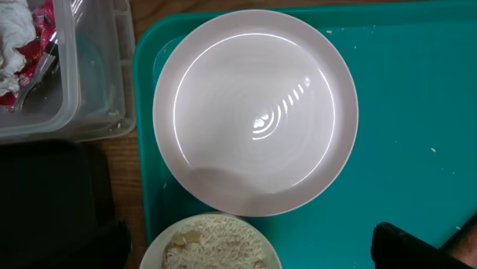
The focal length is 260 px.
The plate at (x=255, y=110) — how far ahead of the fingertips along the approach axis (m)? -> 0.17
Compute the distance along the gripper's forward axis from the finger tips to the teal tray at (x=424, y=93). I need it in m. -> 0.18
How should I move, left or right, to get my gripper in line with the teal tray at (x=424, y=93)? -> right
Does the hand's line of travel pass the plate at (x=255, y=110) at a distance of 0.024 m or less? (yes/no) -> yes
